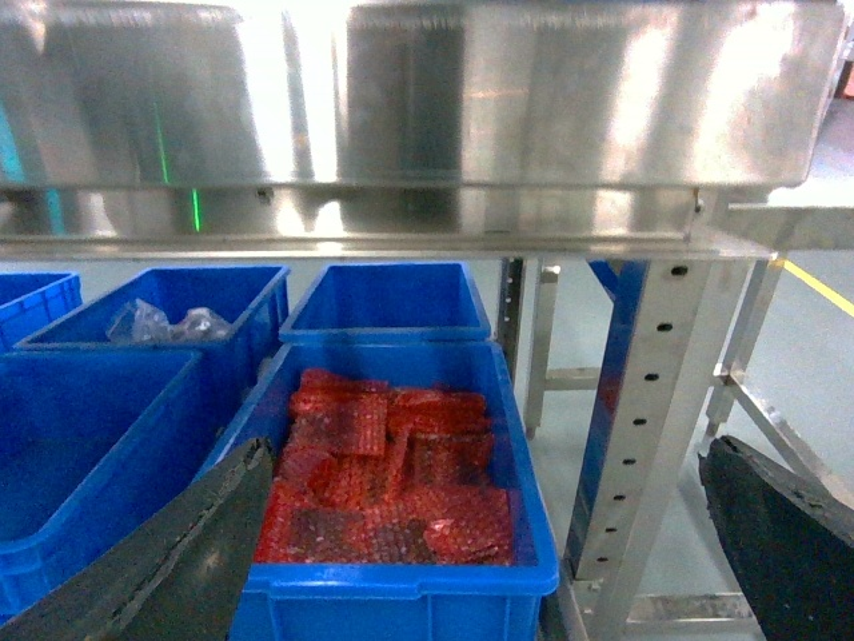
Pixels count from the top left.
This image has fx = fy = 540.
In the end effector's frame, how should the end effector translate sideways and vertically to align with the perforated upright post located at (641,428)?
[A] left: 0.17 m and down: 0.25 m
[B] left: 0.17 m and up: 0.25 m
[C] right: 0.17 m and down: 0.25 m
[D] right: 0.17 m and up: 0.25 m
[C] right: 0.17 m and down: 0.25 m
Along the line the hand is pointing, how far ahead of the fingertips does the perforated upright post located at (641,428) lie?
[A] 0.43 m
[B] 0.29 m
[B] 0.29 m
